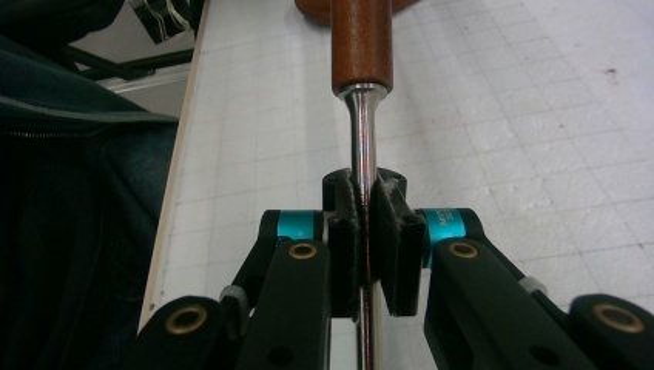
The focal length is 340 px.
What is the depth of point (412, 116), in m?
0.194
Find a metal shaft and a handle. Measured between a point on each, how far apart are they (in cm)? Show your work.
Metal shaft: pixel (361, 96), depth ≈ 10.9 cm
Handle: pixel (361, 42), depth ≈ 10.8 cm
Gap in the image plane ≈ 1.7 cm
Depth gap = 10.9 − 10.8 = 0.1 cm
Total distance = √(gap in the image plane² + depth gap²) = √(1.7² + 0.1²) = 1.7 cm
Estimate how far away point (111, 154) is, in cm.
30.5
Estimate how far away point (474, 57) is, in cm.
21.2
